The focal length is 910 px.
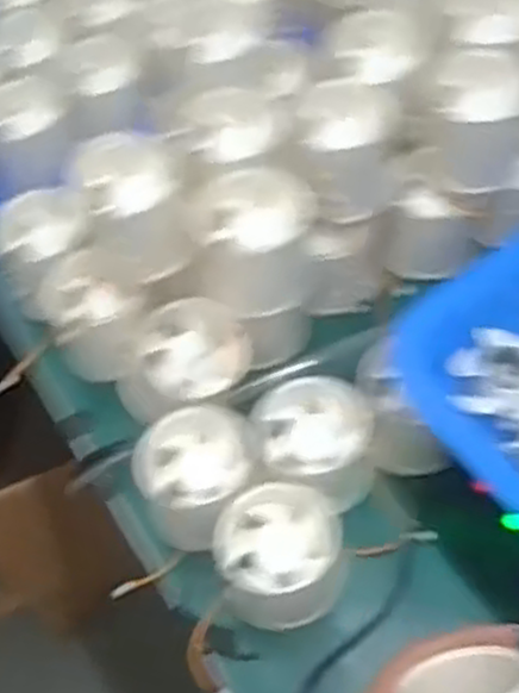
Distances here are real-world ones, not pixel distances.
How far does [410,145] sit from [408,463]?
0.18 metres

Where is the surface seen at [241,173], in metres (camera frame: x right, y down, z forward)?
(-0.009, -0.084, 0.447)

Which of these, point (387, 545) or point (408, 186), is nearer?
point (387, 545)

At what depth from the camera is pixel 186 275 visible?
0.48 metres

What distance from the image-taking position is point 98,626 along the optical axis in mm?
1126

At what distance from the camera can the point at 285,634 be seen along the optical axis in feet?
1.42

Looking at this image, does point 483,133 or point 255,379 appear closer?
point 255,379

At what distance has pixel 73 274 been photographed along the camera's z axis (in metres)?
0.49

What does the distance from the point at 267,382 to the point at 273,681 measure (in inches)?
5.58

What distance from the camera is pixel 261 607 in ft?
1.42

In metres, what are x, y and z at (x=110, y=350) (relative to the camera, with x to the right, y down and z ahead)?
(-0.079, 0.003, 0.483)

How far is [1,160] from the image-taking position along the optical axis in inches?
22.85

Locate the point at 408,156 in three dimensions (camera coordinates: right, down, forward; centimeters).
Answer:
(8.4, -10.5, 51.1)

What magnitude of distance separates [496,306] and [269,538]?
0.15 metres

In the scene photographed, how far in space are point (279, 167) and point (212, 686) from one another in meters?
0.25

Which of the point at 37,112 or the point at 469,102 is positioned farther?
the point at 37,112

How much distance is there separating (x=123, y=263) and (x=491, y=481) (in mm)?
220

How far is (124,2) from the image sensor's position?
621 mm

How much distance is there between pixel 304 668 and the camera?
42.1cm

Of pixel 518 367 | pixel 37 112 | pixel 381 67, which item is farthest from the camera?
pixel 37 112

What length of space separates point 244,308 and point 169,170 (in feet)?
0.27

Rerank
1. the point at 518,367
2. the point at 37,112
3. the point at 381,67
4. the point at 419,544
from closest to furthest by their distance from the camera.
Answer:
1. the point at 518,367
2. the point at 419,544
3. the point at 381,67
4. the point at 37,112

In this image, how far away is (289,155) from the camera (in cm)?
44.3
